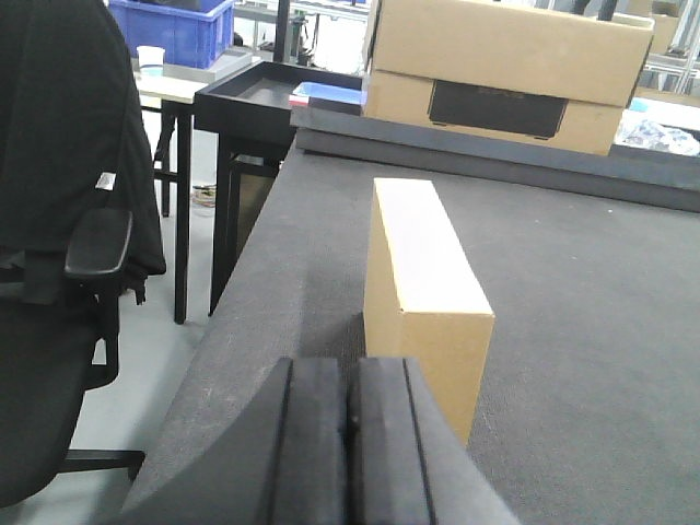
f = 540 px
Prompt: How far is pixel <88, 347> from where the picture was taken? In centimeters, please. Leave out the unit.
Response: 101.5

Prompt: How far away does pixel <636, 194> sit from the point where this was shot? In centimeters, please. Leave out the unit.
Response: 103.6

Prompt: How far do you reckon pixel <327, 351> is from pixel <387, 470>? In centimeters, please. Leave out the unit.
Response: 43.1

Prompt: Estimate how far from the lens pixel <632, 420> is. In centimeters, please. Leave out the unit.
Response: 47.3

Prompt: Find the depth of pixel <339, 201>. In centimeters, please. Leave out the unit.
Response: 84.8

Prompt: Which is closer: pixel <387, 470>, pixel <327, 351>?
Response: pixel <387, 470>

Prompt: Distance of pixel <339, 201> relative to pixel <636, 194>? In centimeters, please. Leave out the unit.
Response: 59.8

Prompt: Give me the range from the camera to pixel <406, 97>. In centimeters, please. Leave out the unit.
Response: 101.0

